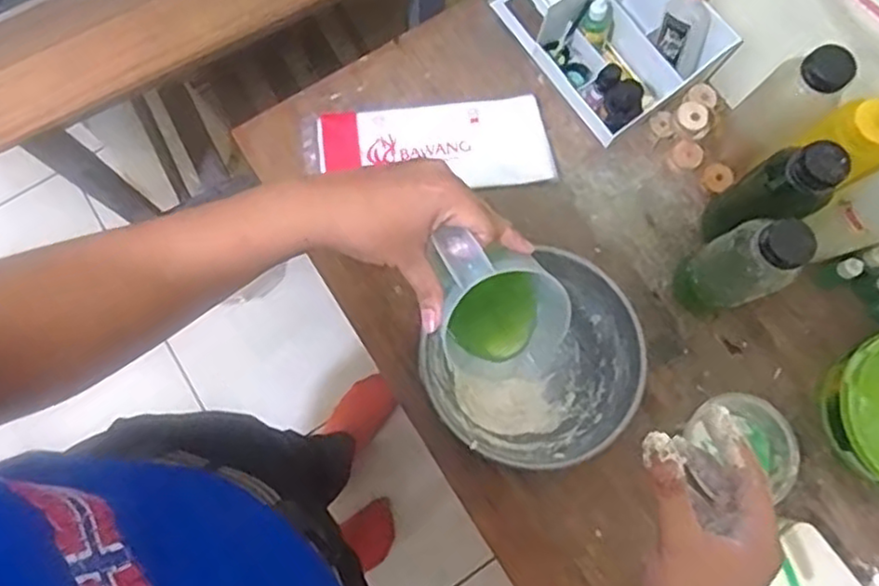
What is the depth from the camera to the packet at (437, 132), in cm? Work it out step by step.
Edges: (306, 157), (548, 135)
Physical size parallel to the image plane ≈ 26.9 cm
Size in the image = √((548 - 306)² + (157 - 135)²) = 243 px
Focal length ≈ 690 px
Depth = focal length · physical size / size in the image = 690 · 26.9 / 243 = 76.4 cm
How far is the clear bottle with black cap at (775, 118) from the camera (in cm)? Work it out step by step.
Edges: (716, 158), (850, 51)
Physical size parallel to the image plane ≈ 16.9 cm
Size in the image = √((850 - 716)² + (158 - 51)²) = 171 px
Depth = focal length · physical size / size in the image = 690 · 16.9 / 171 = 68.2 cm
